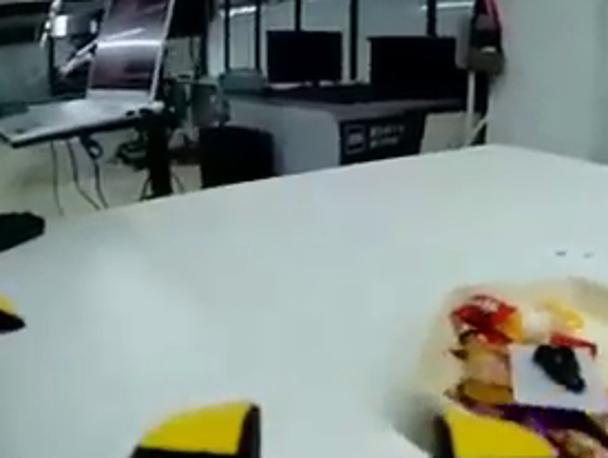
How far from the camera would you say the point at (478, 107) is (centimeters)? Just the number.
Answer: 258.5
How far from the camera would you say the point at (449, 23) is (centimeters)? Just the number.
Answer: 319.9
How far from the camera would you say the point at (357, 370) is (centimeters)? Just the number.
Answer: 29.9
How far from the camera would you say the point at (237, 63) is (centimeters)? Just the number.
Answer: 529.6
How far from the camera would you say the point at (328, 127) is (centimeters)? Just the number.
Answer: 223.8
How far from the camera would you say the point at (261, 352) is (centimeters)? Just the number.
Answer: 31.9
